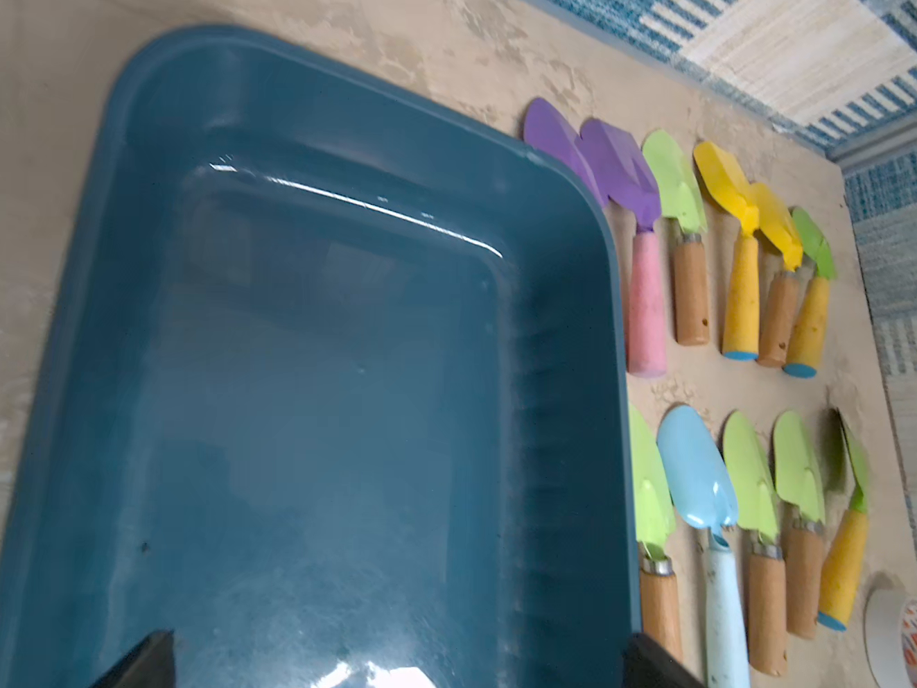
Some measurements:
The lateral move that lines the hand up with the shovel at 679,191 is 237 millimeters right.
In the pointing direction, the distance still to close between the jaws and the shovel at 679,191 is 355 millimeters.
